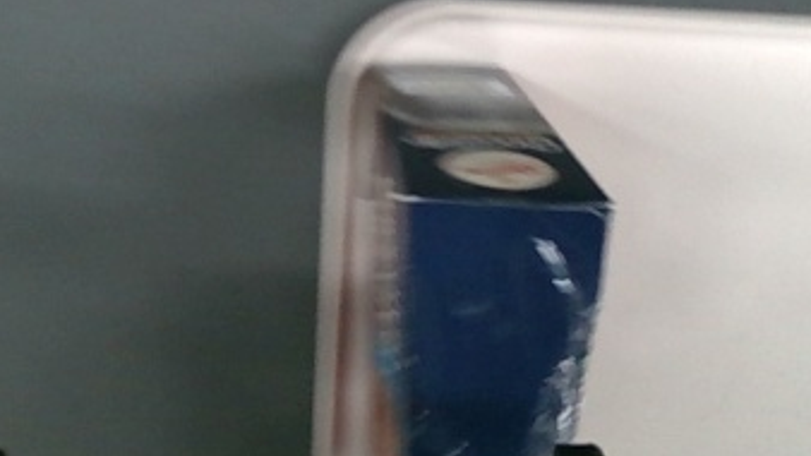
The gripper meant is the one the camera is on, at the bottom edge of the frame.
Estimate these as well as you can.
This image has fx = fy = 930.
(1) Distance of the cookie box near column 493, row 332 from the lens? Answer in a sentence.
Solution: The cookie box near column 493, row 332 sits 152 mm from the camera.
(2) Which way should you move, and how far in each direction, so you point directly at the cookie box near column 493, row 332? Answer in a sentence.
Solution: In the wrist camera view, aligning the jaws with the cookie box near column 493, row 332 takes a move of 37 mm right and 25 mm up.
